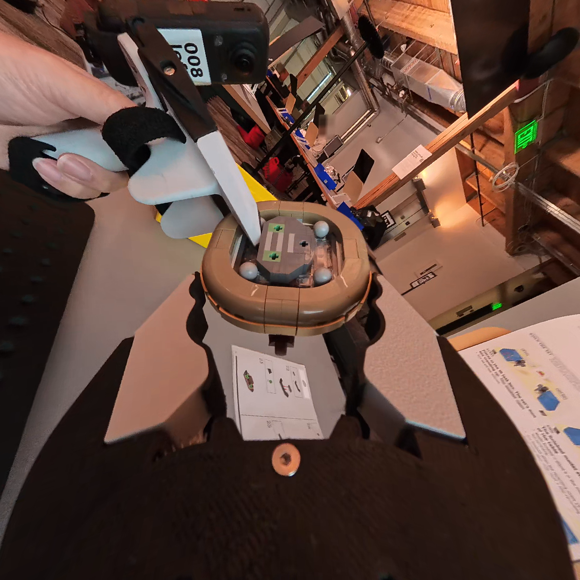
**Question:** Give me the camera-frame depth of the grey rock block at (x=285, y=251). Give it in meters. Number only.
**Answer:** 0.136

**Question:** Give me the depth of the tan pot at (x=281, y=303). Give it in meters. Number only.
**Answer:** 0.117

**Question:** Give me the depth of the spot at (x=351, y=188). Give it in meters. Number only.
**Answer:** 2.542

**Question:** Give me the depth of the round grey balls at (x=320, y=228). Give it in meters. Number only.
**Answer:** 0.154

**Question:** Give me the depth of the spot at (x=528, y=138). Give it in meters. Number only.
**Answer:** 3.153

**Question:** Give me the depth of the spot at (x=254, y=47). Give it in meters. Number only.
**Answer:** 0.182

